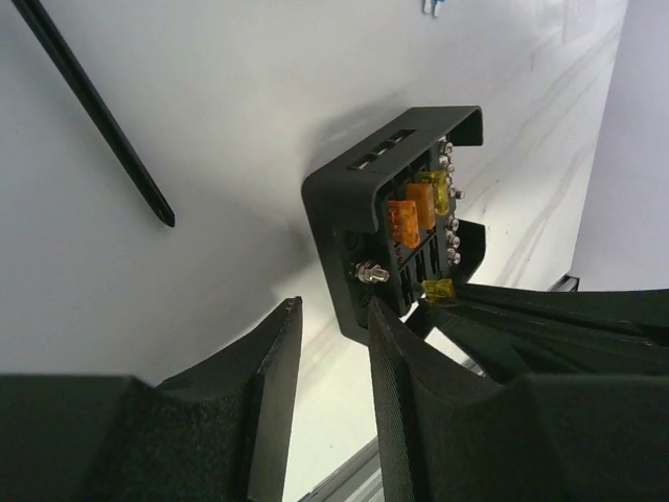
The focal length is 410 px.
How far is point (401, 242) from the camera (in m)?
0.161
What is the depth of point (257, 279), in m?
0.144
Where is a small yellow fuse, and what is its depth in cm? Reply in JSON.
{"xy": [429, 177], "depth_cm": 16.4}
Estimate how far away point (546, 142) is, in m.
0.380
